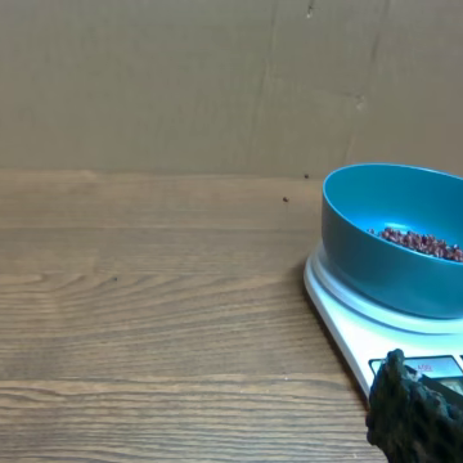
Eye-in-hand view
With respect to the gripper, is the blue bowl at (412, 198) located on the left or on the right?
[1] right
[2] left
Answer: 1
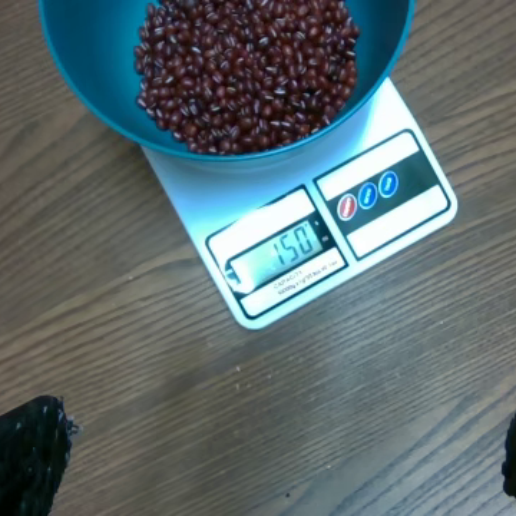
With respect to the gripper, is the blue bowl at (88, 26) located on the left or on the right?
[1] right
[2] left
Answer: 2
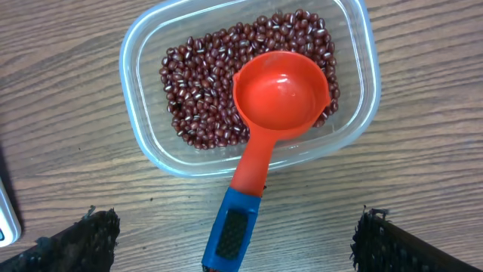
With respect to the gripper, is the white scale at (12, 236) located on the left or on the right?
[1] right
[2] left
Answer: 2
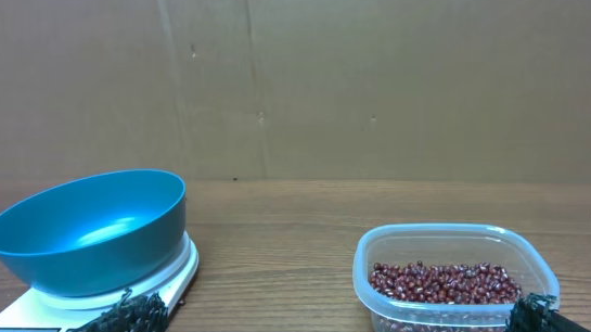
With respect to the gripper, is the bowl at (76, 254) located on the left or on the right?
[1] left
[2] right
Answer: 1
